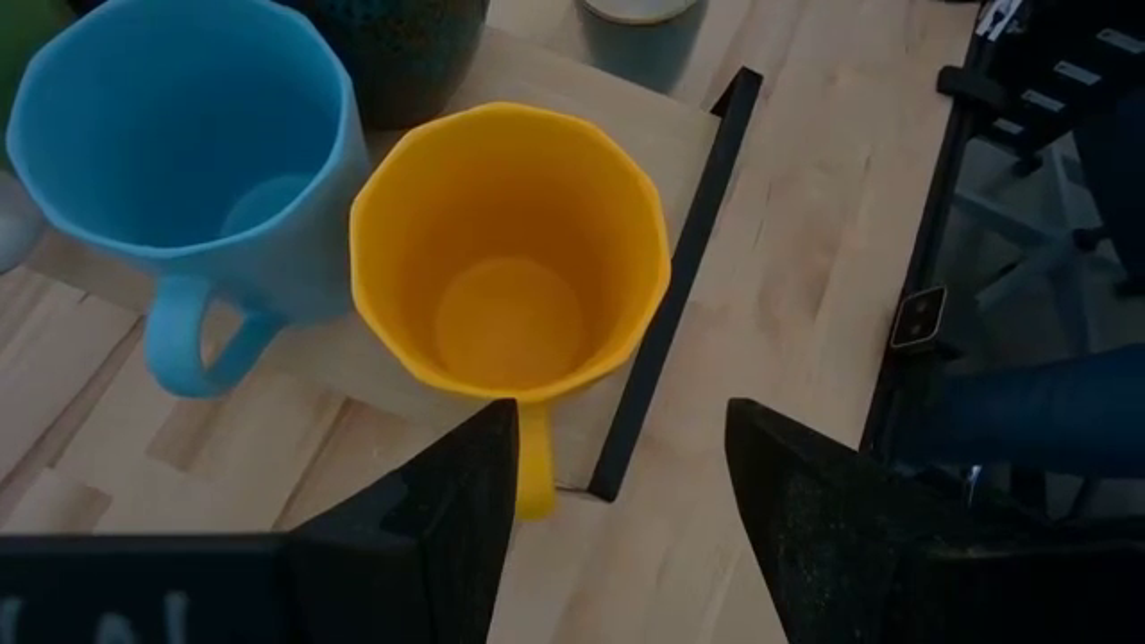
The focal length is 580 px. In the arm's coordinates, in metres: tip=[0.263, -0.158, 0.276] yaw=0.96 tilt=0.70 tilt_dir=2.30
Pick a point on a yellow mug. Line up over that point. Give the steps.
Yellow mug: at (510, 265)
Where the gripper would land: (514, 497)
Offset right in the picture ≈ -0.017 m
Offset up in the picture ≈ 0.083 m
Picture right, in the arm's axes = (cos(yaw), sin(yaw)) = (cos(0.96), sin(0.96)) = (0.574, 0.819)
Picture up, in the arm's axes = (-sin(yaw), cos(yaw)) = (-0.819, 0.574)
Move = offset right × picture right + offset up × picture up = -0.017 × (0.574, 0.819) + 0.083 × (-0.819, 0.574) = (-0.078, 0.034) m
New position = tip + move = (0.263, -0.158) + (-0.078, 0.034) = (0.185, -0.124) m
Length of the move = √((-0.078)² + 0.034²) = 0.085 m
Lined up to begin with (within 0.02 m)? 0.085 ≥ 0.02, so no
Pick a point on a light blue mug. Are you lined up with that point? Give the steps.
Light blue mug: at (188, 145)
Where the gripper would land: (514, 497)
Offset right in the picture ≈ -0.131 m
Offset up in the picture ≈ 0.106 m
Picture right, in the arm's axes = (cos(yaw), sin(yaw)) = (cos(0.96), sin(0.96)) = (0.574, 0.819)
Picture up, in the arm's axes = (-sin(yaw), cos(yaw)) = (-0.819, 0.574)
Move = offset right × picture right + offset up × picture up = -0.131 × (0.574, 0.819) + 0.106 × (-0.819, 0.574) = (-0.162, -0.046) m
New position = tip + move = (0.263, -0.158) + (-0.162, -0.046) = (0.101, -0.204) m
Length of the move = √((-0.162)² + (-0.046)²) = 0.168 m
Lined up (within 0.02 m)? 0.168 ≥ 0.02, so no
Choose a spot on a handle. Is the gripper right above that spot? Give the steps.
Handle: at (188, 378)
Where the gripper would land: (514, 497)
Offset right in the picture ≈ -0.107 m
Offset up in the picture ≈ 0.022 m
Picture right, in the arm's axes = (cos(yaw), sin(yaw)) = (cos(0.96), sin(0.96)) = (0.574, 0.819)
Picture up, in the arm's axes = (-sin(yaw), cos(yaw)) = (-0.819, 0.574)
Move = offset right × picture right + offset up × picture up = -0.107 × (0.574, 0.819) + 0.022 × (-0.819, 0.574) = (-0.079, -0.075) m
New position = tip + move = (0.263, -0.158) + (-0.079, -0.075) = (0.184, -0.233) m
Length of the move = √((-0.079)² + (-0.075)²) = 0.109 m
Lined up (within 0.02 m)? 0.109 ≥ 0.02, so no
